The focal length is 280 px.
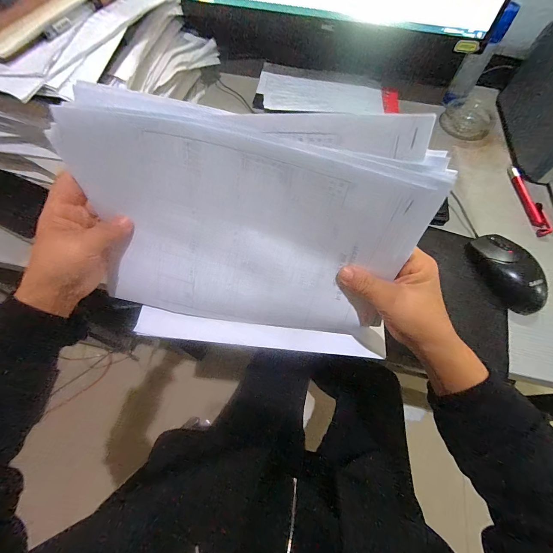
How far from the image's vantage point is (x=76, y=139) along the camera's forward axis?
0.236m

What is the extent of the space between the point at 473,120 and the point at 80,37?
606 mm

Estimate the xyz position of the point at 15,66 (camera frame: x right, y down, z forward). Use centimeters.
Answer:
(-29.3, -23.5, 31.3)

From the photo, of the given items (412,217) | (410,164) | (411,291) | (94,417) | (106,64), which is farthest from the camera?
(94,417)

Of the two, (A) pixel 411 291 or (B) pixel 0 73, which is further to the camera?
(B) pixel 0 73

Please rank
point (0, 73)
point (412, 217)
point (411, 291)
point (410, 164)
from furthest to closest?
point (0, 73), point (411, 291), point (412, 217), point (410, 164)

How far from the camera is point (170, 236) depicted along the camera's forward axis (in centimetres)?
29.5

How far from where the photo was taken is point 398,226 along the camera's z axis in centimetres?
22.1

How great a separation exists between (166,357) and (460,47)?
3.841ft

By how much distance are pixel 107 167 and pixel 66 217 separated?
62mm

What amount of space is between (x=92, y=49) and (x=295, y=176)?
0.329 meters

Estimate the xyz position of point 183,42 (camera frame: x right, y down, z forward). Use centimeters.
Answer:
(-16.0, -40.3, 48.2)

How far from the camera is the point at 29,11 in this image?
317 millimetres

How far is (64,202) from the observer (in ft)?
0.847

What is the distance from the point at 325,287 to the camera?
284mm

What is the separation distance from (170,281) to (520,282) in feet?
1.381

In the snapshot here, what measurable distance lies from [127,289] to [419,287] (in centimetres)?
31.3

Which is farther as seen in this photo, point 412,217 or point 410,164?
point 412,217

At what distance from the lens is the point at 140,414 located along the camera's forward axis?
1.003 meters

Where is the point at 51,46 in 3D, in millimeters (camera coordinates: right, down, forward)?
(-260, -266, 324)

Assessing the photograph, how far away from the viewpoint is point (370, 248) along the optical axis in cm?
24.5

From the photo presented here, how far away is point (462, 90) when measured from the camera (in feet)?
1.637

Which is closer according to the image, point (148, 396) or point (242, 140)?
point (242, 140)
